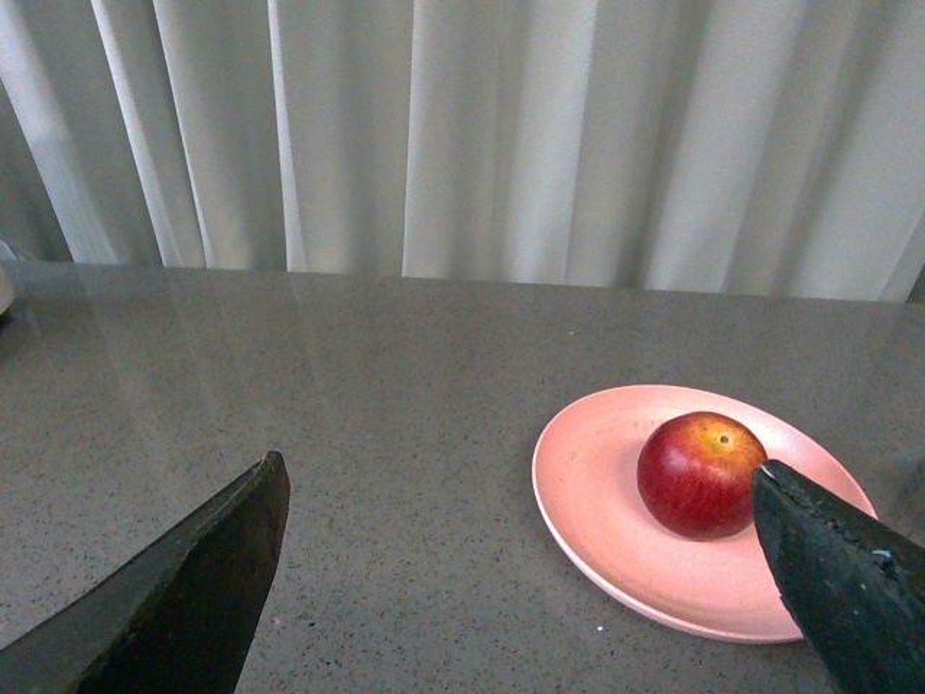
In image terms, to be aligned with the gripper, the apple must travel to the left.
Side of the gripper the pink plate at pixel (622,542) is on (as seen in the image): right
